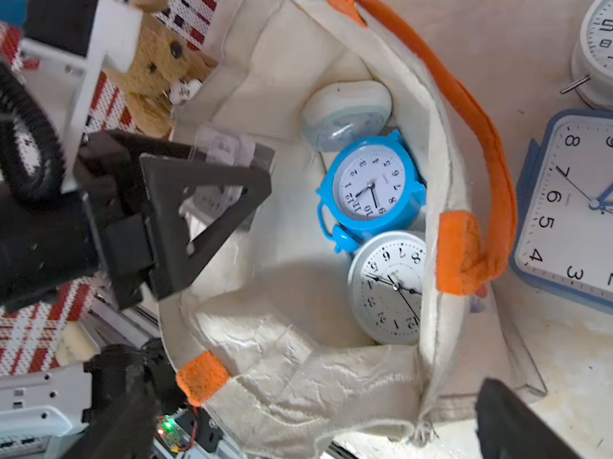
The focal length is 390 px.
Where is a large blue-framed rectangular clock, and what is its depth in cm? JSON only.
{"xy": [601, 210], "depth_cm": 31.6}
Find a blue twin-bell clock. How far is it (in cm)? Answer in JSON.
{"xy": [372, 189], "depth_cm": 43.3}
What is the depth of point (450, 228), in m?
0.194
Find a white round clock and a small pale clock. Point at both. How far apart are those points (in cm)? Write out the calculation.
White round clock: pixel (390, 284), depth ≈ 37.9 cm
Small pale clock: pixel (347, 116), depth ≈ 42.1 cm
Difference in the image plane ≈ 16.5 cm
Depth difference = 42.1 - 37.9 = 4.2 cm
Total distance = sqrt(difference in the image plane^2 + depth difference^2) = sqrt(16.5^2 + 4.2^2) = 17.0 cm
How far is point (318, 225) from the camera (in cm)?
49.4
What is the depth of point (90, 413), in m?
0.421
